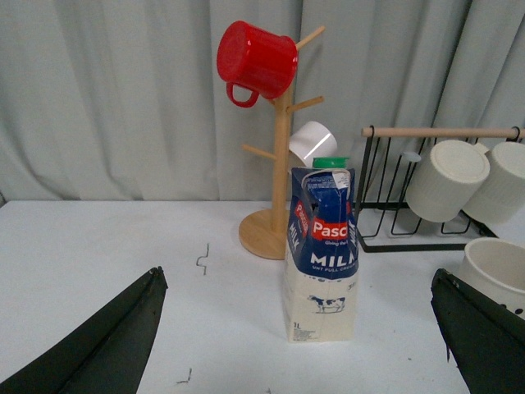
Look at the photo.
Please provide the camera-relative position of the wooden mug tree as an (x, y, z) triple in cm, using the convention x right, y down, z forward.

0.2, 4.5, 53.2

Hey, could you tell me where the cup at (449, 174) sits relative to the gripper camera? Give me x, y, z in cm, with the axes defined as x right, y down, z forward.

23.8, -3.5, 41.5

